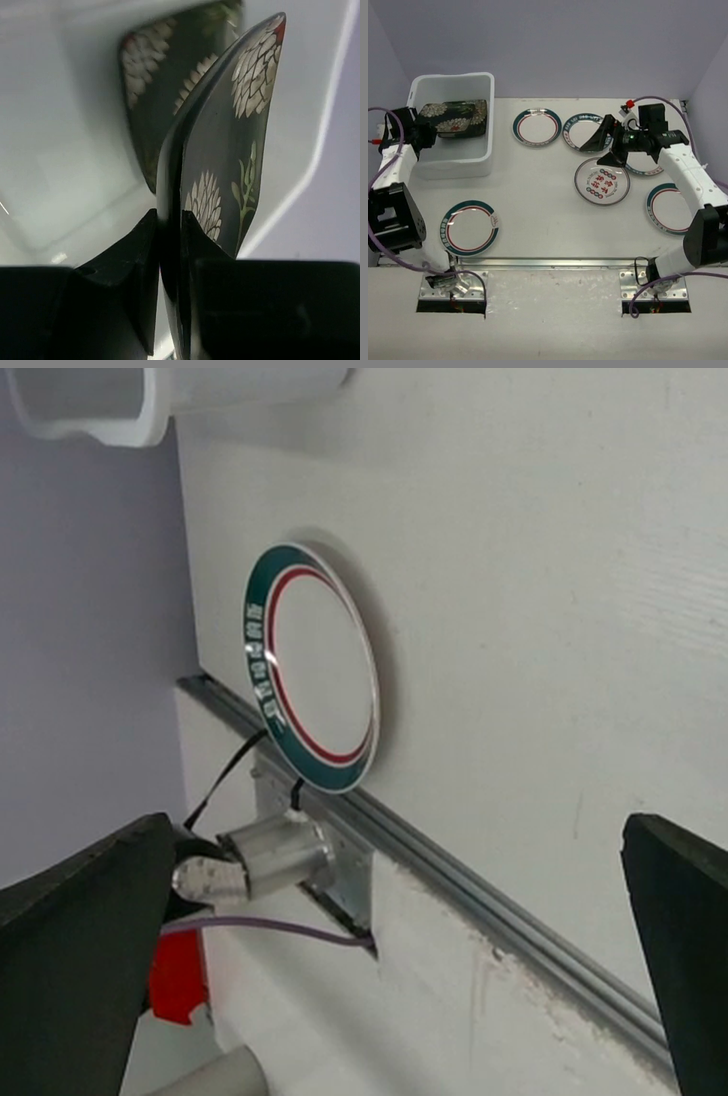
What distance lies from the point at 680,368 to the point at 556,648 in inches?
5.80

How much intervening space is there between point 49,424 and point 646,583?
0.44 m

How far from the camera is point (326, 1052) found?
32.16 inches

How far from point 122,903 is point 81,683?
2.474 ft

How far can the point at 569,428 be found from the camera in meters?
0.35

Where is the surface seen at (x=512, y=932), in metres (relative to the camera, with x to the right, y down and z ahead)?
(0.098, 0.132, 0.494)

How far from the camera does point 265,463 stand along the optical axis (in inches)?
23.54

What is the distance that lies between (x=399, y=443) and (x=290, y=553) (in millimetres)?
141

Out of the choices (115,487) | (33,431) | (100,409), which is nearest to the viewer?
(100,409)

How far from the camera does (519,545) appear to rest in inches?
15.71

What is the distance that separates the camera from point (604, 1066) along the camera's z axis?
445 millimetres

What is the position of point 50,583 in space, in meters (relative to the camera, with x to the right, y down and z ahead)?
(-0.313, -0.149, 0.765)

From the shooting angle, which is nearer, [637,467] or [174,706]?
[637,467]

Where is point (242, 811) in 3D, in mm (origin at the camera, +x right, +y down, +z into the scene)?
(-129, 85, 818)

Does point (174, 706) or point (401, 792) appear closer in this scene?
point (401, 792)

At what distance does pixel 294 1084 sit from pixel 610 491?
82.7 cm

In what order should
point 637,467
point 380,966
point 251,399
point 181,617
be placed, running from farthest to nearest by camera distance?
point 181,617, point 380,966, point 251,399, point 637,467

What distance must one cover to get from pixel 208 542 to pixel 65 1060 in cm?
67.4

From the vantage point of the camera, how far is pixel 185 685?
34.29 inches

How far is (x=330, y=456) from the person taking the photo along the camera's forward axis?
523mm

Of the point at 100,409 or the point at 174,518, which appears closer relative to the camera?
the point at 100,409

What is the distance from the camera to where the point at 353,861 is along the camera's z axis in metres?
0.64

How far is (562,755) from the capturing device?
0.41 m
